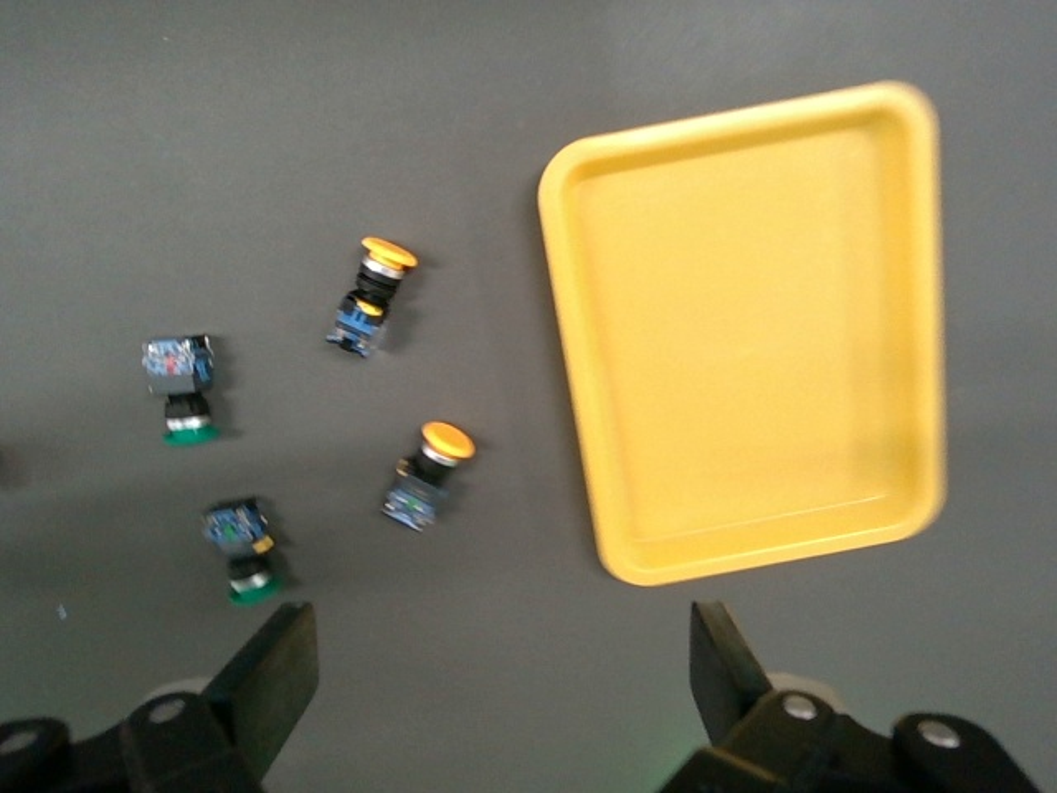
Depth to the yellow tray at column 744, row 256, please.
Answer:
Around 461 mm.
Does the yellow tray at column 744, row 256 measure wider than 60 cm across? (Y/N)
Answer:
N.
